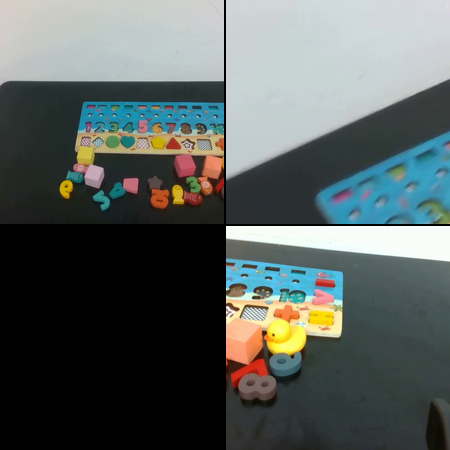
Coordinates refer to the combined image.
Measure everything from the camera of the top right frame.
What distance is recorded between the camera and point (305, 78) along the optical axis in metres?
0.756

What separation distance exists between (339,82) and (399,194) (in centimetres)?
17.2

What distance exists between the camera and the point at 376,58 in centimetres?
78.8

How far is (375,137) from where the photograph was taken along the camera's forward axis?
780mm

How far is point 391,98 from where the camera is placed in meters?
0.835

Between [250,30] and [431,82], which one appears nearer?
[250,30]

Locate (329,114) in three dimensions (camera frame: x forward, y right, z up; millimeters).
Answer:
(804, -10, -3)

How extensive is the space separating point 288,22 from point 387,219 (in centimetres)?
24.5

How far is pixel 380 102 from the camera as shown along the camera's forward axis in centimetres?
83.0

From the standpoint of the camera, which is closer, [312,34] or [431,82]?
[312,34]

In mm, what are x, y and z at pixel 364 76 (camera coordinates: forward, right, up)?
(796, 34, 45)

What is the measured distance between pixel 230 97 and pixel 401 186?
222 mm

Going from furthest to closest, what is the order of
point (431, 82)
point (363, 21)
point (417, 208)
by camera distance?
point (431, 82) > point (363, 21) > point (417, 208)

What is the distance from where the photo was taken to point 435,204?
66.2 centimetres

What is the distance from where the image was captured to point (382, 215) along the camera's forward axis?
26.28 inches

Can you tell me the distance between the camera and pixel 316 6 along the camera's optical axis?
70.7 cm

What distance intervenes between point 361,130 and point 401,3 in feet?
0.550
